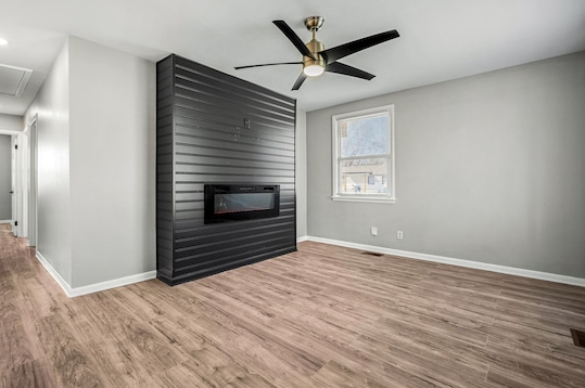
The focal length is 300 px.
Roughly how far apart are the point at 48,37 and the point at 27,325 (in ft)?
8.68

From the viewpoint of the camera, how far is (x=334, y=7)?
2.41 m

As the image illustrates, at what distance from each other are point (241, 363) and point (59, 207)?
2.73 m

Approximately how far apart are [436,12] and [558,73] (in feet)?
6.75

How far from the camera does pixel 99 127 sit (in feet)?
9.72

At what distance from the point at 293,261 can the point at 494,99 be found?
3.37 meters

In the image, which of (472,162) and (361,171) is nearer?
(472,162)

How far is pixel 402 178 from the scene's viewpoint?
472cm

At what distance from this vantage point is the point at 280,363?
1.88 meters

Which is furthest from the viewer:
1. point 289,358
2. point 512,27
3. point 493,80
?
point 493,80

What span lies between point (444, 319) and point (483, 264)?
75.6 inches

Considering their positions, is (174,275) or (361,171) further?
(361,171)

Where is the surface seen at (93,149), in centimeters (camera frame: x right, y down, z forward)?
(-206, -47, 293)

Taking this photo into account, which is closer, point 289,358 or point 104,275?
point 289,358

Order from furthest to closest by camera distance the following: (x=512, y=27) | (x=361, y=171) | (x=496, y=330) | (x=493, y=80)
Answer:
(x=361, y=171), (x=493, y=80), (x=512, y=27), (x=496, y=330)

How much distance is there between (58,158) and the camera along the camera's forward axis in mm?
3112

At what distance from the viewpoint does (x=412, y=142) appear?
15.1 feet

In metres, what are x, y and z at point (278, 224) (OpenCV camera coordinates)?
(-0.24, 0.48, 4.71)

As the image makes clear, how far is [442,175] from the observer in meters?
4.37

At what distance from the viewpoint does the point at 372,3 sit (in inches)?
94.4

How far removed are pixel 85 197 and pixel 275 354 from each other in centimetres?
240

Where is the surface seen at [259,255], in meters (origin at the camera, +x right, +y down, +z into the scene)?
(-0.49, 0.88, 4.34)

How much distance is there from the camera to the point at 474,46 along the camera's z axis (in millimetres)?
3214
